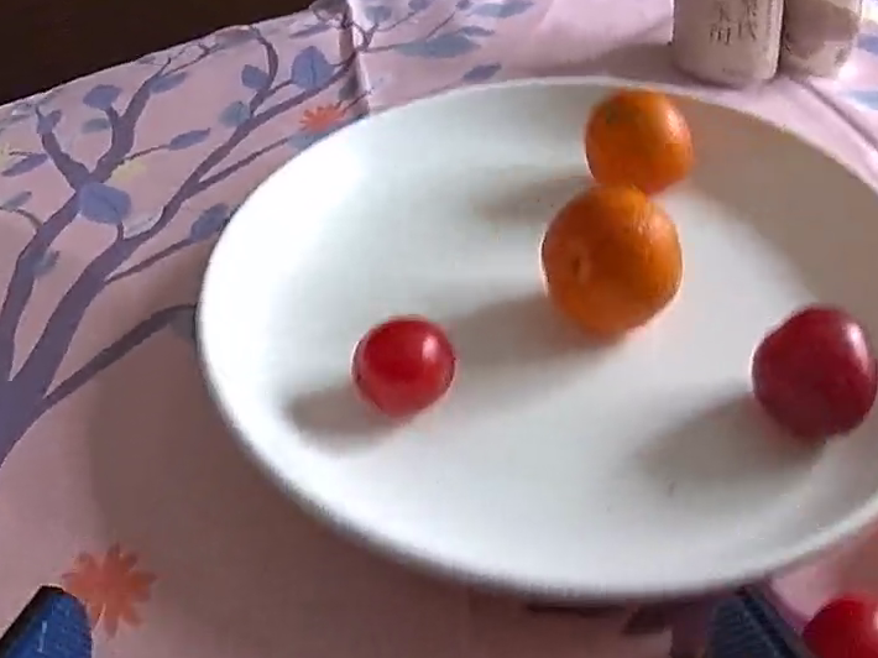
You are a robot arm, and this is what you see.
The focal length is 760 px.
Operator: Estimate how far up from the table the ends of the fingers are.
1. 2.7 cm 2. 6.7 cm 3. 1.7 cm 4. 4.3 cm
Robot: 2
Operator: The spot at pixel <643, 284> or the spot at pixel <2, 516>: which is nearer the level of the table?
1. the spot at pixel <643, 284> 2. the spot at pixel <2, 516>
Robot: 2
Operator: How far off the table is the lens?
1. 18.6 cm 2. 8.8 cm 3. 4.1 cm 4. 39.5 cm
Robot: 1
